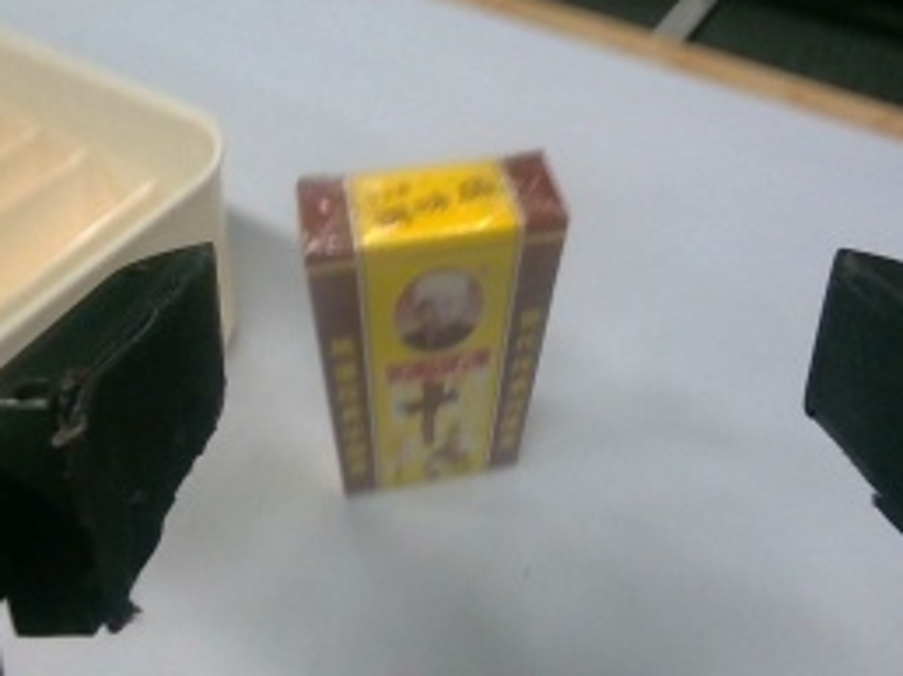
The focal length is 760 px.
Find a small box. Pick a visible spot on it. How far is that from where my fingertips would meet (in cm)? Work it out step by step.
Where the fingertips would meet: at (500, 299), depth ≈ 11.2 cm
Small box: at (432, 243), depth ≈ 16.5 cm
Ahead = object depth − fingertip depth = 16.5 − 11.2 = 5.3 cm
Right of the fingertips ≈ -1.0 cm
Down from the fingertips ≈ -0.9 cm
Distance = √(ahead² + right² + down²) = √(5.3² + (-1.0)² + (-0.9)²) = 5.5 cm
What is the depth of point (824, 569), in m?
0.24
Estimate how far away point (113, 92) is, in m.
0.24
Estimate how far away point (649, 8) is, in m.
1.65
